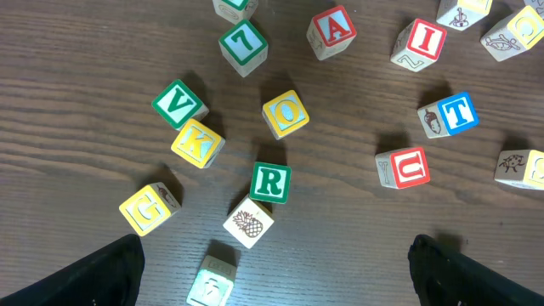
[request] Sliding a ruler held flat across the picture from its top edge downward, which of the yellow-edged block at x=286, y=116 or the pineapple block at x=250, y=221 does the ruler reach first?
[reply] The yellow-edged block
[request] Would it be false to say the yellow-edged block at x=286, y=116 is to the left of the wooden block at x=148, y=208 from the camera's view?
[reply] Yes
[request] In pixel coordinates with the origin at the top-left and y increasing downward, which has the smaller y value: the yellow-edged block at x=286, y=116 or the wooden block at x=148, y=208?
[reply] The yellow-edged block
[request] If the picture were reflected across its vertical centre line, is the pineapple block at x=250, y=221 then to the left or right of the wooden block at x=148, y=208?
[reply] Left
